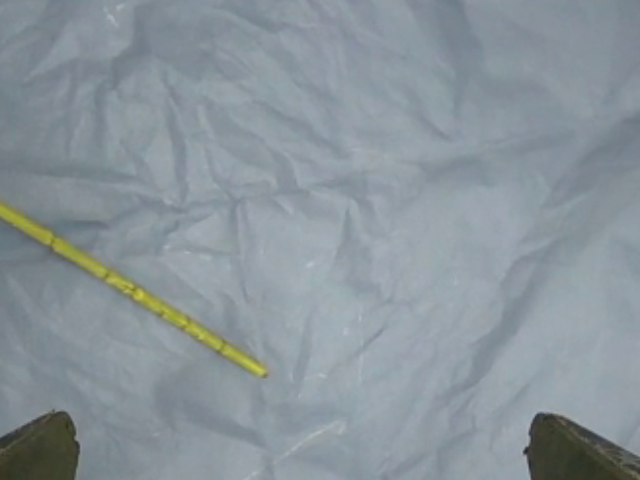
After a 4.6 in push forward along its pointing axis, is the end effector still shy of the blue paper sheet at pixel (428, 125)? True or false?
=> true
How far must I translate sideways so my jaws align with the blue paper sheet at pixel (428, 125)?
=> Should be 5.0 cm to the right.
